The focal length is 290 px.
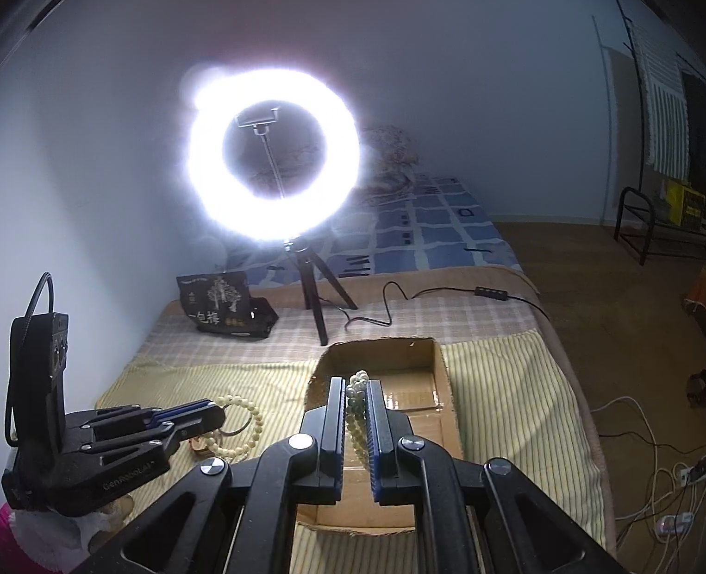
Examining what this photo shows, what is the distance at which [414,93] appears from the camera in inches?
50.81

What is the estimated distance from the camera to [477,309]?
51.4 centimetres

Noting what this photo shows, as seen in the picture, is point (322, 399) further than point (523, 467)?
Yes

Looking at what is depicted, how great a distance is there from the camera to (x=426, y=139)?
1438 mm

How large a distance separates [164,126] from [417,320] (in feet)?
3.295

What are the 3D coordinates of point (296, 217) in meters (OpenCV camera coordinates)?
(-0.090, -0.114, 0.447)

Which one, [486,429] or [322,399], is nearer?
[486,429]

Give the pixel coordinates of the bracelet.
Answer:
(251, 430)

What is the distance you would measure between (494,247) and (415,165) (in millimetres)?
561

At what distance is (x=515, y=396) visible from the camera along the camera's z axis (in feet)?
1.101

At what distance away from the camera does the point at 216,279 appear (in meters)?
0.546

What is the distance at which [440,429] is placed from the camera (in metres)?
0.328

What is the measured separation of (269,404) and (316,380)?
112mm

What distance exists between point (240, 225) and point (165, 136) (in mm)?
669

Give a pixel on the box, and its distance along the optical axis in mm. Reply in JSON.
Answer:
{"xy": [446, 406], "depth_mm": 319}

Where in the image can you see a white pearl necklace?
[355, 406]

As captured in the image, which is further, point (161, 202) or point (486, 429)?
point (161, 202)

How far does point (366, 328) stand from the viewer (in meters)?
0.535

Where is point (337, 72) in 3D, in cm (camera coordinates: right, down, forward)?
(-8.1, -121.3, 126.9)

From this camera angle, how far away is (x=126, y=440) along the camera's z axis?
0.107 metres
